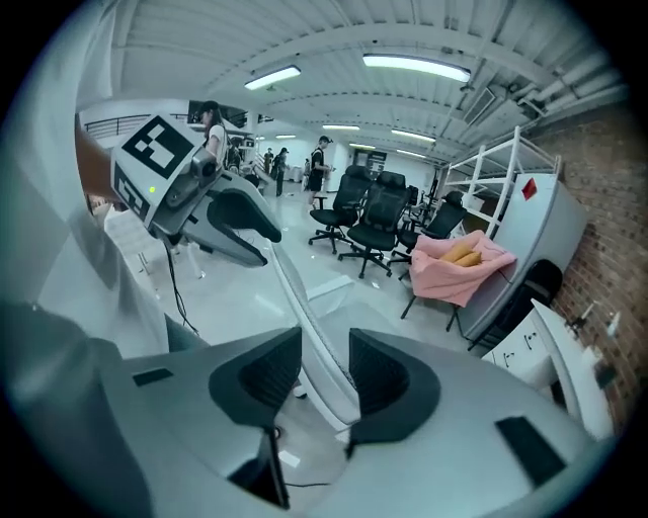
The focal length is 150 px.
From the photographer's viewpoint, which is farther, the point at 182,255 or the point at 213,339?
the point at 182,255

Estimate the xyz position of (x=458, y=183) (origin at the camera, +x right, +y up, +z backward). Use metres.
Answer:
(2.442, 1.282, -2.145)

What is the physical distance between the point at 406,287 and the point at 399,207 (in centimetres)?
89.5

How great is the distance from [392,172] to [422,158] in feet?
13.87

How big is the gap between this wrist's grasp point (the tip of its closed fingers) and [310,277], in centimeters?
141.4

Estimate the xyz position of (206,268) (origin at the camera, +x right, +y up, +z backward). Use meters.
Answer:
(-1.236, -0.157, -1.373)

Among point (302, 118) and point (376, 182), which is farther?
point (302, 118)

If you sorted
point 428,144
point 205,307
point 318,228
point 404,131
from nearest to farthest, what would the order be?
point 205,307, point 318,228, point 404,131, point 428,144

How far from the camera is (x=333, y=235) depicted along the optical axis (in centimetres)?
207.8

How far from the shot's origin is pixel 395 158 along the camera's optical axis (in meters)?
4.50

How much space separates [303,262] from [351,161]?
4420 mm

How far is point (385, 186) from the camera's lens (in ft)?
5.33

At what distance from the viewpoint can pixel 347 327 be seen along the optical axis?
1.07 m

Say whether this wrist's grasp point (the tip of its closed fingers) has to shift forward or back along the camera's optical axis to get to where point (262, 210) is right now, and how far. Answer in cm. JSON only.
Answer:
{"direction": "forward", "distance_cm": 7.3}

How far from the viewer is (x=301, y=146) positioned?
14.704ft

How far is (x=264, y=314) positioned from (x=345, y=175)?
1854 mm

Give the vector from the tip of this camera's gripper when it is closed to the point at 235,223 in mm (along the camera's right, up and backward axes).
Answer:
(-120, 96, -93)

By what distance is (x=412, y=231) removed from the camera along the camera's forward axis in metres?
1.93

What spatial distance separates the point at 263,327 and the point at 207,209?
1065 millimetres

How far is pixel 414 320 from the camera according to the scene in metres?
1.19

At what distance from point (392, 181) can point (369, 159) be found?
12.793ft

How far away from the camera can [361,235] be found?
1.54 m

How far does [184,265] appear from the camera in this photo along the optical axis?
4.407ft

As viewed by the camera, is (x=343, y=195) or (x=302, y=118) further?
(x=302, y=118)

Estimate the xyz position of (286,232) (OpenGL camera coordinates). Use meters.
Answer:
(-0.589, 0.328, -2.303)

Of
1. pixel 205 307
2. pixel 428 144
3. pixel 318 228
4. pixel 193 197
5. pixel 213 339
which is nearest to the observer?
pixel 193 197

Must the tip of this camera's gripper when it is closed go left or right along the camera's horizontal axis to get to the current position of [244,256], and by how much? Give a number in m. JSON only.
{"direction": "left", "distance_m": 0.075}
